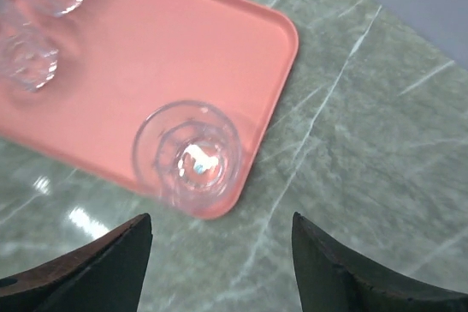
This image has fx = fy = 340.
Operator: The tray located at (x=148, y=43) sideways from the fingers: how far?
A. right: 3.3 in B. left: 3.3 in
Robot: B. left: 3.3 in
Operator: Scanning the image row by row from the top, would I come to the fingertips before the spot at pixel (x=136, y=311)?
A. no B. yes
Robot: B. yes
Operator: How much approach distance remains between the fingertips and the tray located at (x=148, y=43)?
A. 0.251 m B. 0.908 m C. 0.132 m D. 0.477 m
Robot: A. 0.251 m
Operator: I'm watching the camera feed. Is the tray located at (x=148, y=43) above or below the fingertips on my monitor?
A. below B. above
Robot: B. above
